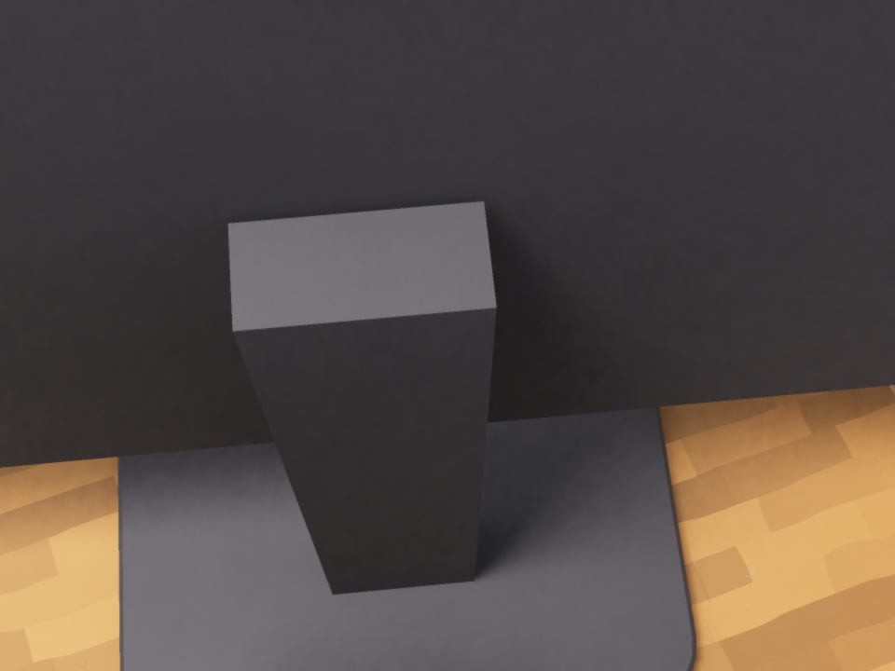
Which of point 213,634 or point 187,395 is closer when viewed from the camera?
point 187,395

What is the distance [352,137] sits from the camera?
0.274 meters

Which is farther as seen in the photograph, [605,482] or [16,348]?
[605,482]

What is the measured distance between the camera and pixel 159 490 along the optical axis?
55.6cm

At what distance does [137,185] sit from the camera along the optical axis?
11.17 inches

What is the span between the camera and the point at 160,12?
0.231m

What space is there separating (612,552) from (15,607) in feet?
0.771

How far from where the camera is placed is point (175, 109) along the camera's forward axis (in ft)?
0.848

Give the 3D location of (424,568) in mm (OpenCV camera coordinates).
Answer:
(-8, 86, 514)

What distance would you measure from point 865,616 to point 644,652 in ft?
0.296

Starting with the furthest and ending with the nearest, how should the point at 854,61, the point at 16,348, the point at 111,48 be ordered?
the point at 16,348
the point at 854,61
the point at 111,48

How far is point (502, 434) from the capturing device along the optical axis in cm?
56.5

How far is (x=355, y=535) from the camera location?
458 millimetres

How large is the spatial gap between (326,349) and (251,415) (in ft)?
0.395

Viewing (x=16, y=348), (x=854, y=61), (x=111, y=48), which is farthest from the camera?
(x=16, y=348)

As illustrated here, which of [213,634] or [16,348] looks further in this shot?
[213,634]

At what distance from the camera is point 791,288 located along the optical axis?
368mm

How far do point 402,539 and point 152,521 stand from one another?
131 millimetres

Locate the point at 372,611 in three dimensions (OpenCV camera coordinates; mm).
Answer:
(-29, 106, 538)

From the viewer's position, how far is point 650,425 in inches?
22.29

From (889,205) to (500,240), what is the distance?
0.300 feet

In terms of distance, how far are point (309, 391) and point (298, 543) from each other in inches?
9.12

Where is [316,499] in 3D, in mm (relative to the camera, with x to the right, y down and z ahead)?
(-39, 49, 414)
